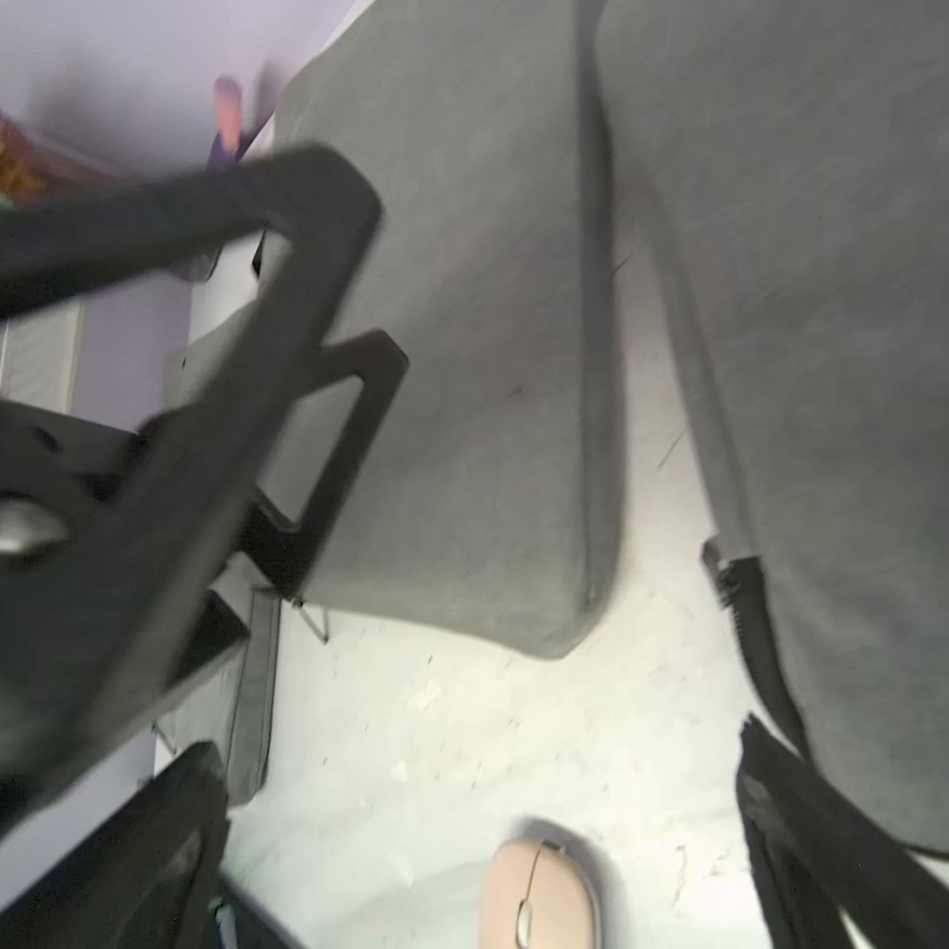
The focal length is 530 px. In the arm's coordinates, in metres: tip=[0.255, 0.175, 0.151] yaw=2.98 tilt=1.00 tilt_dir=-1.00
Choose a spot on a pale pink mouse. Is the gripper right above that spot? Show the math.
Pale pink mouse: at (542, 900)
Going straight down, the gripper lands at: (759, 685)
Error right in the image ≈ -0.086 m
Error up in the image ≈ -0.087 m
Image right, in the arm's axes = (cos(yaw), sin(yaw)) = (cos(2.98), sin(2.98)) = (-0.987, 0.161)
Image up, in the arm's axes = (-sin(yaw), cos(yaw)) = (-0.161, -0.987)
Move = error right · image right + error up · image up = -0.086 · (-0.987, 0.161) + (-0.087) · (-0.161, -0.987) = (0.099, 0.072) m
Goal = tip + move = (0.255, 0.175) + (0.099, 0.072) = (0.354, 0.247) m
Length of the move = √(0.099² + 0.072²) = 0.122 m
Lined up (within 0.02 m)? 0.122 ≥ 0.02, so no
